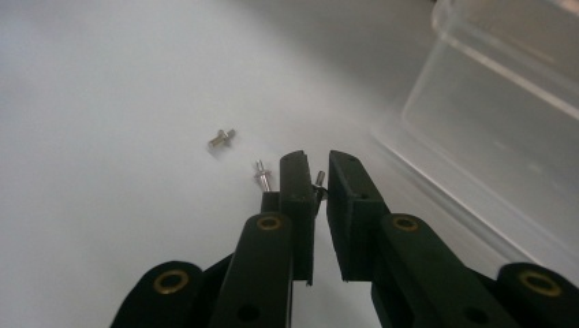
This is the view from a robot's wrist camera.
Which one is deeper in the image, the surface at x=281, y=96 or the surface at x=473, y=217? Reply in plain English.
Of the pair the surface at x=473, y=217 and the surface at x=281, y=96, the one farther out is the surface at x=281, y=96.
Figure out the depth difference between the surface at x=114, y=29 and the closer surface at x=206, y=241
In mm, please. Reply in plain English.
Compared with the surface at x=206, y=241, the surface at x=114, y=29 is farther from the lens by 54 mm.
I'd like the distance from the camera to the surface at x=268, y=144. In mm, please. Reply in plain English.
The camera is separated from the surface at x=268, y=144 by 161 mm.
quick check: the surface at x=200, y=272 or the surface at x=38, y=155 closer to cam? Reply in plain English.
Between the surface at x=200, y=272 and the surface at x=38, y=155, the one that comes first in depth is the surface at x=200, y=272.
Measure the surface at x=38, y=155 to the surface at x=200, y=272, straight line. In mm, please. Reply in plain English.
Measured point to point, the surface at x=38, y=155 and the surface at x=200, y=272 are 170 mm apart.
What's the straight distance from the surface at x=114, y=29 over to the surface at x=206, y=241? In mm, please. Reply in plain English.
The distance separating the surface at x=114, y=29 and the surface at x=206, y=241 is roughly 160 mm.
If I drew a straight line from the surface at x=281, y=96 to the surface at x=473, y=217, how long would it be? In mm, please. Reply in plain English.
Between the surface at x=281, y=96 and the surface at x=473, y=217, the distance is 115 mm.
